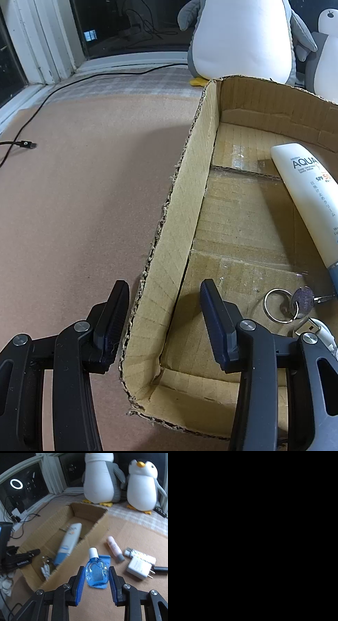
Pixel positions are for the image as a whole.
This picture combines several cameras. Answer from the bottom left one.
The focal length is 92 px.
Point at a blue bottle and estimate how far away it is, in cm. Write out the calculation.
Pixel: (97, 572)
Edges: (85, 567), (106, 567)
Span in the image = 106 - 85 = 21 px
True span: about 2.7 cm
Distance from the camera = focal length * true span / span in the image = 92 * 2.7 / 21 = 11.8 cm
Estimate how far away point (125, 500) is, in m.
0.38
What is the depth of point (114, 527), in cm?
27.9
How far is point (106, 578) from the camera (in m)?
0.11
